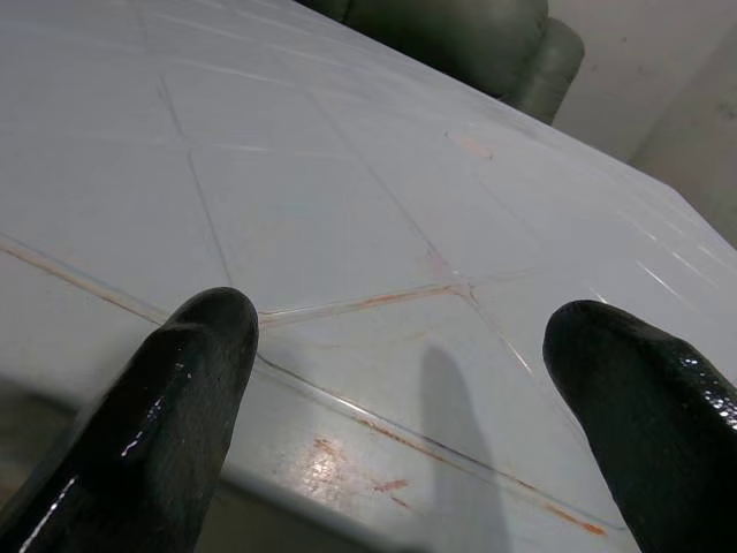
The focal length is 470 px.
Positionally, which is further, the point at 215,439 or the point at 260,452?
the point at 260,452

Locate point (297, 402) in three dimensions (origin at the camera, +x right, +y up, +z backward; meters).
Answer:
(-0.019, -0.033, -0.121)

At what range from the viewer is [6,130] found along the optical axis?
159 mm

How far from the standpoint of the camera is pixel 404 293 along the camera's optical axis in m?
0.185

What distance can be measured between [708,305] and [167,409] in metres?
0.392

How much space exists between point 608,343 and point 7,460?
12.4 cm

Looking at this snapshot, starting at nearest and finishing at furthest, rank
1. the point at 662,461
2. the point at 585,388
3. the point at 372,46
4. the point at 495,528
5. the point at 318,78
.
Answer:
the point at 662,461
the point at 585,388
the point at 495,528
the point at 318,78
the point at 372,46

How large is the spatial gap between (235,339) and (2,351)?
0.056 metres

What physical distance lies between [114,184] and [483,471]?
0.495ft

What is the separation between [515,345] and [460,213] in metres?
0.111

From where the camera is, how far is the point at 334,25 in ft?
2.066

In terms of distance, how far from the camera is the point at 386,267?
0.636 ft

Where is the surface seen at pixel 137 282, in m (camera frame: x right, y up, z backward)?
(-0.066, -0.003, -0.131)

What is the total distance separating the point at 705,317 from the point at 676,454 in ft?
1.023

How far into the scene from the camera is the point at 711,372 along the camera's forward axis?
6.8 cm

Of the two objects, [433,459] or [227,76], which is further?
[227,76]

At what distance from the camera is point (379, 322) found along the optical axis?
0.163 metres

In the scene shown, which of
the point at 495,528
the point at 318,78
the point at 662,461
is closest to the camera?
the point at 662,461

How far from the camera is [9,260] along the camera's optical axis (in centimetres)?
11.8

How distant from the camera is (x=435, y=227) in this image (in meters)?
0.247

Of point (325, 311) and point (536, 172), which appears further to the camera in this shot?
point (536, 172)

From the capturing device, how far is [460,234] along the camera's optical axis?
0.253m

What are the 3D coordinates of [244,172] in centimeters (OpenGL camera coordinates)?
(-5.7, 4.5, -20.7)
